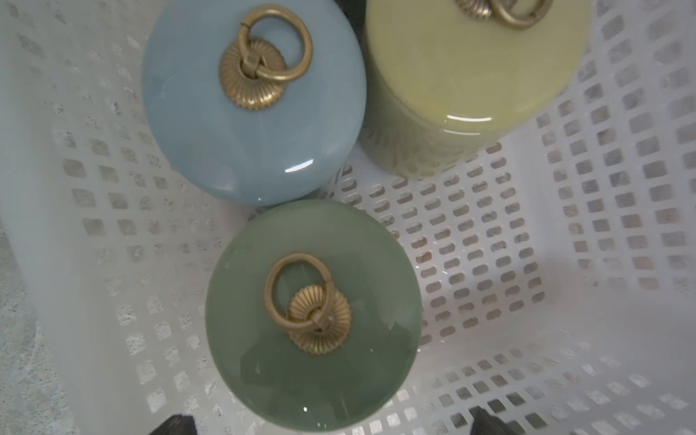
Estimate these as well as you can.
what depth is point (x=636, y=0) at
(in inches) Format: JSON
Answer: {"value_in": 5.4}
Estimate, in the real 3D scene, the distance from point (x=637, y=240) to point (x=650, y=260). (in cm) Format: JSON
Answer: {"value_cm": 1.0}
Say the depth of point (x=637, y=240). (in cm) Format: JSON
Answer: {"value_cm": 16.3}
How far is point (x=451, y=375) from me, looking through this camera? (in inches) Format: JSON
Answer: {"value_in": 7.5}
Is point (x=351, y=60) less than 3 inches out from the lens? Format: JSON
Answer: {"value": false}
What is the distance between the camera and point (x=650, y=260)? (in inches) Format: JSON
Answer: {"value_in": 6.3}
